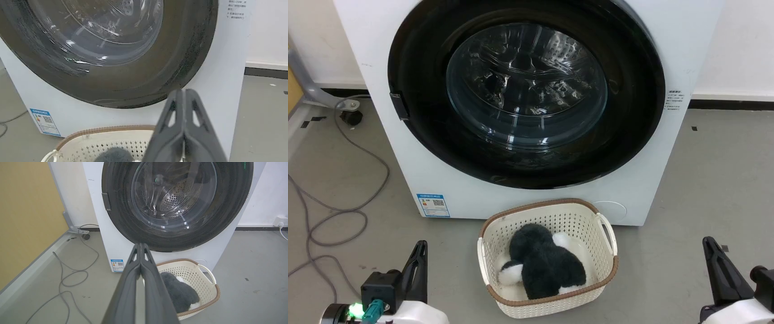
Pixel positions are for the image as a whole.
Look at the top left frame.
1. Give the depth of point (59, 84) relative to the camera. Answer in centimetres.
58.0 cm
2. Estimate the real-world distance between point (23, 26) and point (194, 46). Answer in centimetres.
37.7 cm
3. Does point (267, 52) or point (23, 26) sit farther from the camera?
Point (267, 52)
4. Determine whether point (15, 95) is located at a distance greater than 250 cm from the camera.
No
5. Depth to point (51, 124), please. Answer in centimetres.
75.9 cm
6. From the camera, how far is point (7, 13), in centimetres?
52.4 cm
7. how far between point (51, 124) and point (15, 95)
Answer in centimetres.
42.3 cm
